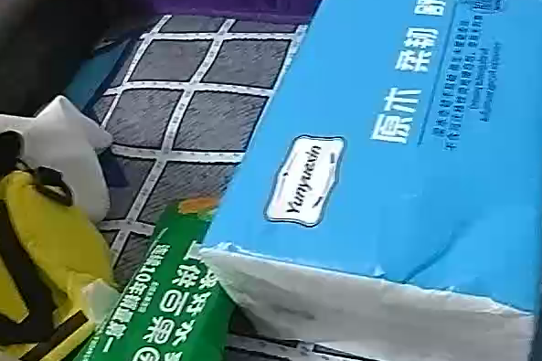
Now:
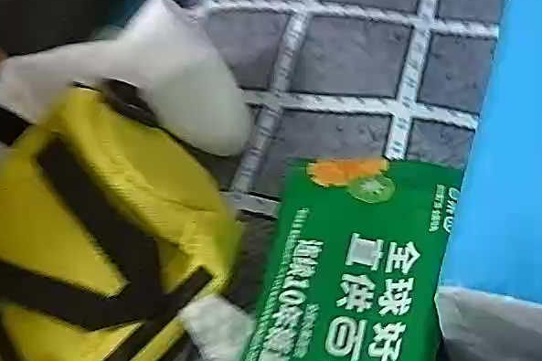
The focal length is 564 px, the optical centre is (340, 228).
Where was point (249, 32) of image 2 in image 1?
[151, 106]
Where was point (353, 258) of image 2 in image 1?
[188, 255]
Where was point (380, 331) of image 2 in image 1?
[196, 298]
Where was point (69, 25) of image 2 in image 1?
[23, 98]
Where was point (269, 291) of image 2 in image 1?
[131, 276]
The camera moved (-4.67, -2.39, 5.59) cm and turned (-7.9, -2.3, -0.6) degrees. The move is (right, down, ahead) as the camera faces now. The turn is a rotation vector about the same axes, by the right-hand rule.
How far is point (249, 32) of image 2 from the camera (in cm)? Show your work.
Same point in image 1: (151, 106)
Lens distortion: too large to triangulate
Estimated depth ≈ 19.0 cm
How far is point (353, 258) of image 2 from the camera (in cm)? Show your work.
Same point in image 1: (188, 255)
Lens distortion: small
With the camera's turn undone = (188, 255) rotated by (7.9, 2.3, 0.6) degrees = (212, 176)
Parallax in x = 212 − 353 = -141 px
Pixels from centre = 212 − 340 = -128 px
Depth = (focal length × move right − pixels from centre × move ahead) / parallax = (564 × (-4.67) − (-128) × 5.59) / (-141) = (-2633.88 − (-715.52)) / (-141) = -1918.36 / (-141) = 13.6 cm
